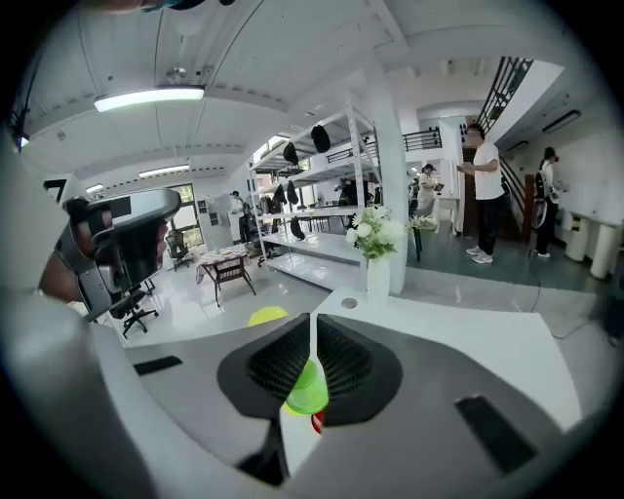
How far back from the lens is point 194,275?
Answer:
The photo places point 194,275 at a depth of 284 cm.
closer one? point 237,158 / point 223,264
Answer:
Point 237,158 and point 223,264 differ in depth, and the closer of them is point 223,264.
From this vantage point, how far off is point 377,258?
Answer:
From the viewpoint of this photo, point 377,258 is 41 cm away.
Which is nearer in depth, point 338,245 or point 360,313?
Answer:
When point 338,245 and point 360,313 are compared by distance to the camera, the closer is point 360,313.
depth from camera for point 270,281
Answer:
The camera sees point 270,281 at a depth of 237 cm.
